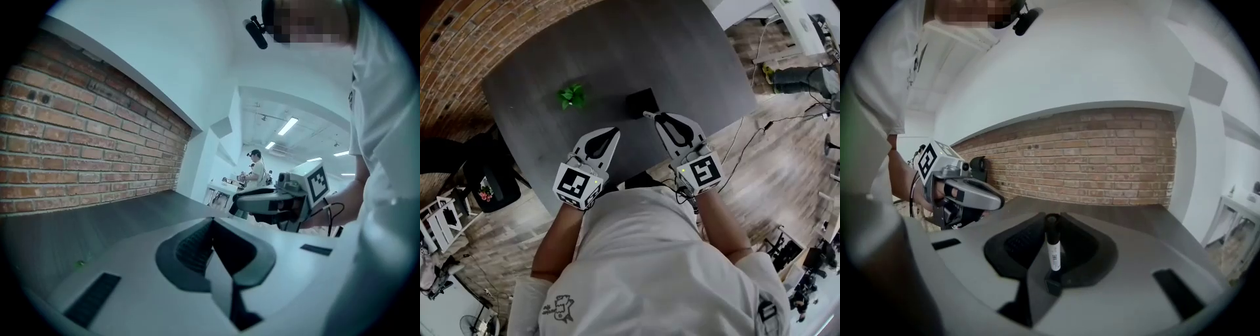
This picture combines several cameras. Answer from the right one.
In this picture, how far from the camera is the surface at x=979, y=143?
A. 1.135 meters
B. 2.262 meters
A
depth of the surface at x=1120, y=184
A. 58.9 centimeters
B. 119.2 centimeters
A
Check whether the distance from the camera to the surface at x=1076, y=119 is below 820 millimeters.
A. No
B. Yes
B
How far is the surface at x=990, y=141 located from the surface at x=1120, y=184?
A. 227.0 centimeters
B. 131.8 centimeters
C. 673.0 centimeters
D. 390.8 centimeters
B
